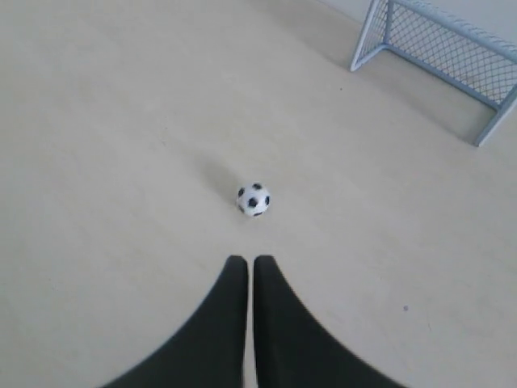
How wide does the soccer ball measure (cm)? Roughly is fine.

4 centimeters

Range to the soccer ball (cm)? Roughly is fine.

43 centimeters

